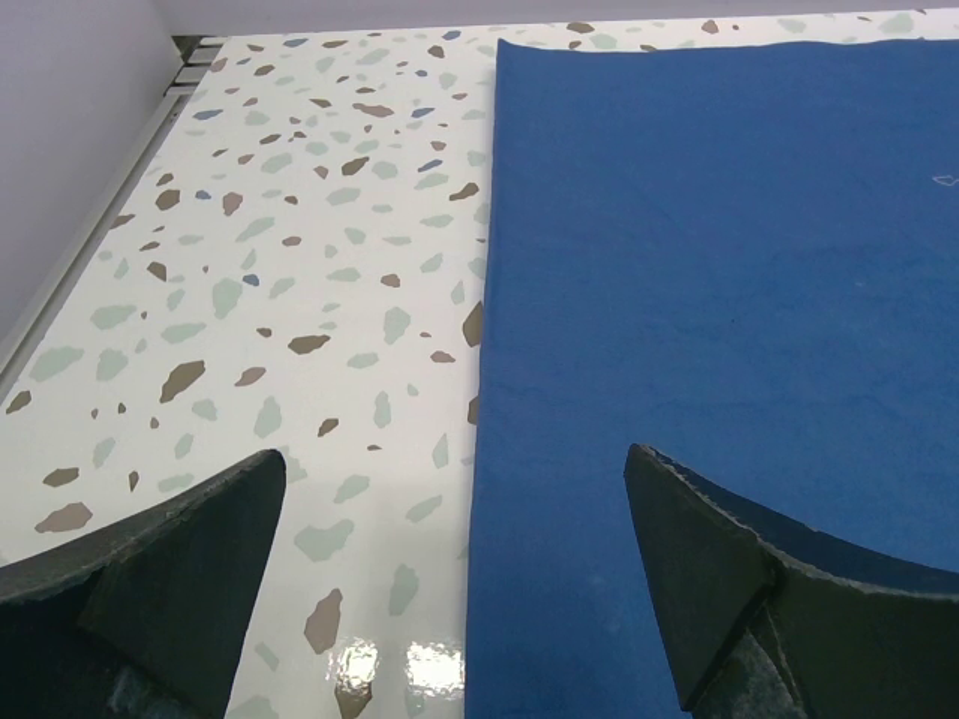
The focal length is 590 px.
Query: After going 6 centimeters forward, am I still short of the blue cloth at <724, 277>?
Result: Yes
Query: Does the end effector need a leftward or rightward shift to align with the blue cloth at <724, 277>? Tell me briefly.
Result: Relative to the end effector, the blue cloth at <724, 277> falls on the right.
